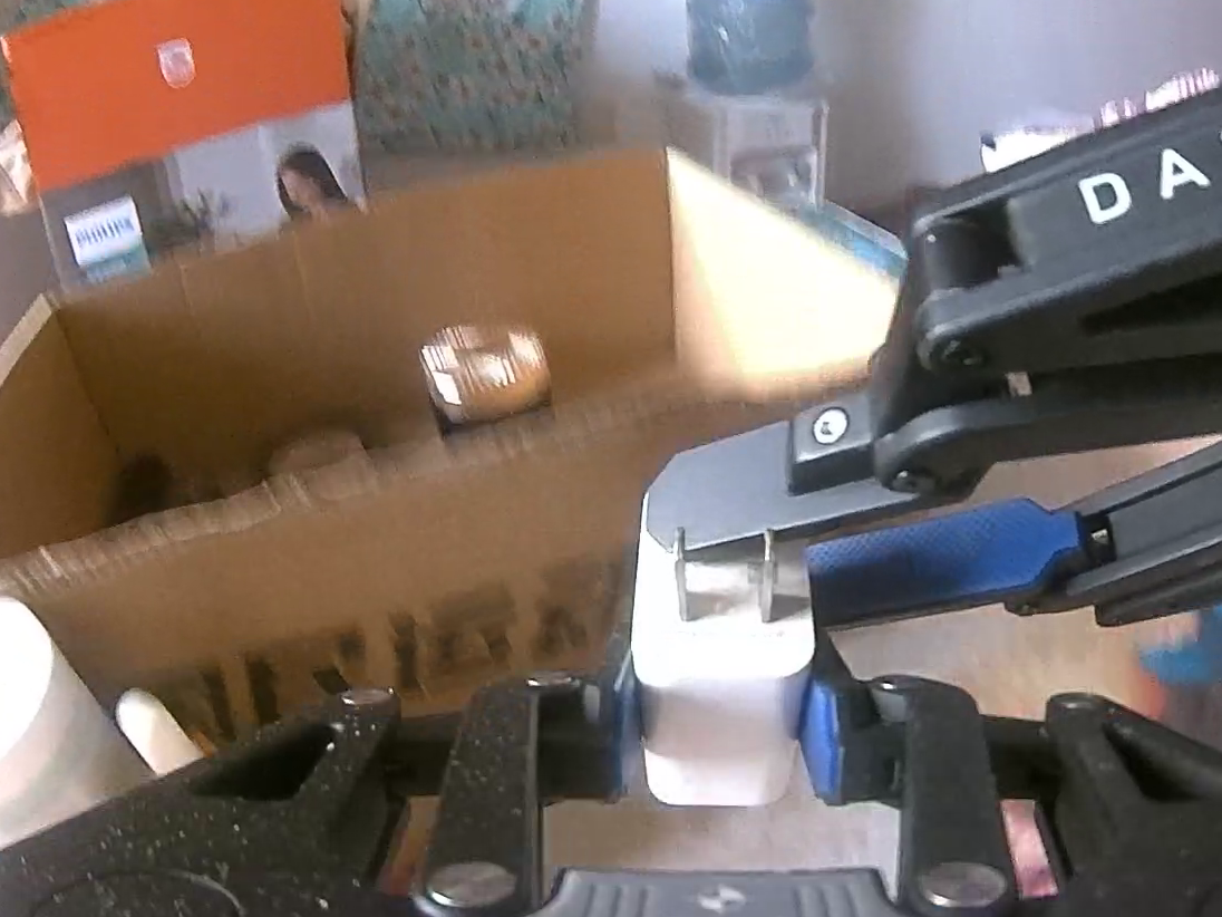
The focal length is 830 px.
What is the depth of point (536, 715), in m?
0.093
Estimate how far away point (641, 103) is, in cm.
167.8
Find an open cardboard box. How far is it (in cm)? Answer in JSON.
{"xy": [356, 580], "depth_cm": 18.2}
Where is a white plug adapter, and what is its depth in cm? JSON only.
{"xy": [718, 692], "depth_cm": 11.7}
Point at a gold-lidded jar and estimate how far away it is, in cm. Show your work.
Position in the image: (486, 376)
Edges: (426, 386), (546, 356)
Size in pixels = sqrt((546 - 426)^2 + (386 - 356)^2) = 124 px
True size: about 5.4 cm
Distance = focal length * true size / size in pixels = 830 * 5.4 / 124 = 36.1 cm
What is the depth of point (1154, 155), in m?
0.073
